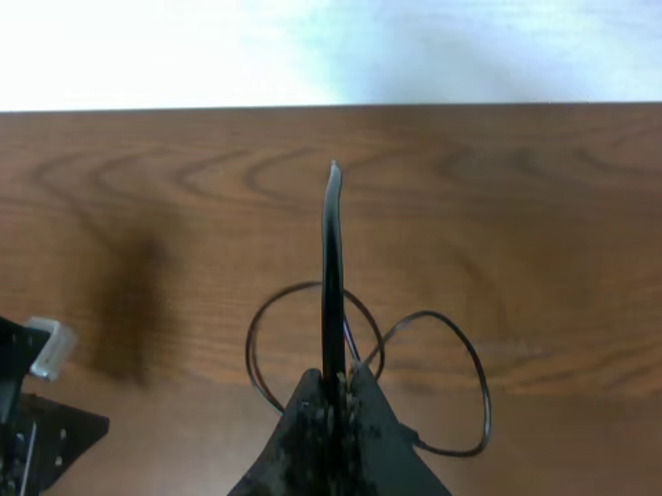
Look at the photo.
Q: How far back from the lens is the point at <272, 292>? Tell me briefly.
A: The point at <272, 292> sits 51.5 centimeters from the camera.
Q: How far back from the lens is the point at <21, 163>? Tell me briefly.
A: The point at <21, 163> sits 59.4 centimeters from the camera.
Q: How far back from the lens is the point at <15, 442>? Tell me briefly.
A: The point at <15, 442> sits 31.8 centimeters from the camera.
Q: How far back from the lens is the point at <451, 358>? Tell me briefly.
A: The point at <451, 358> sits 47.9 centimeters from the camera.
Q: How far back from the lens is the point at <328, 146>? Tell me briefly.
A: The point at <328, 146> sits 56.8 centimeters from the camera.
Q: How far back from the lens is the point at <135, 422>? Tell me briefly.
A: The point at <135, 422> sits 48.1 centimeters from the camera.
